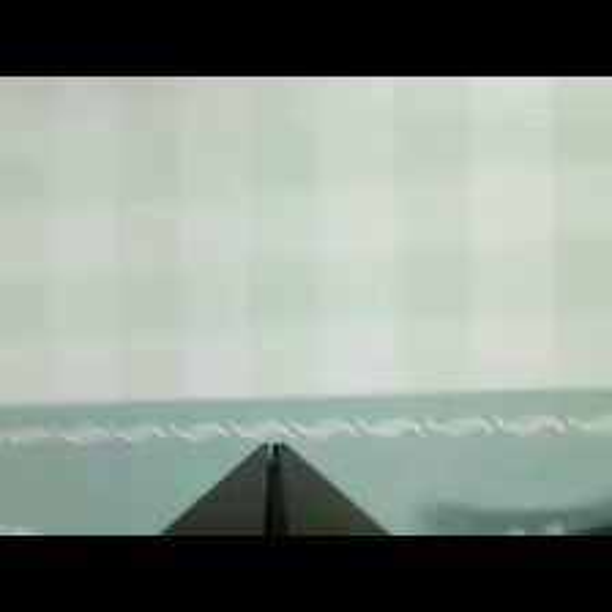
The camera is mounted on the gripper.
Camera-to-point (331, 118) range (millimeters)? Reply in plain English.
It's roughly 344 mm from the lens.
Camera-to-point (520, 304) range (millimeters)? Reply in plain English.
It's roughly 327 mm from the lens.
Camera-to-point (370, 192) range (millimeters)? Reply in plain English.
It's roughly 340 mm from the lens.
Camera-to-point (586, 236) range (millimeters)? Reply in plain English.
It's roughly 320 mm from the lens.
